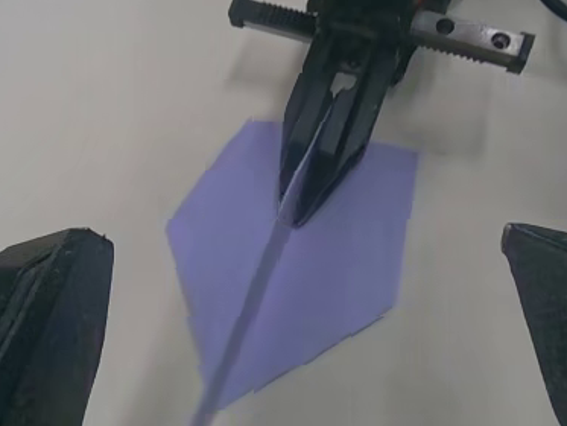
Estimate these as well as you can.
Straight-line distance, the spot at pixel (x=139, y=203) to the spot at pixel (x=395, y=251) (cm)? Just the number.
10.7
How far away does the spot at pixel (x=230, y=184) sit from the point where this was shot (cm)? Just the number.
25.1
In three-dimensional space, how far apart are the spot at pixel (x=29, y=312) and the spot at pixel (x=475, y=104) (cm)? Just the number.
23.7
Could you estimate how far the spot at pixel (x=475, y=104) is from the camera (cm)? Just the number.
26.6
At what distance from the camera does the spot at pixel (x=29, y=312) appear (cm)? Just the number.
6.6
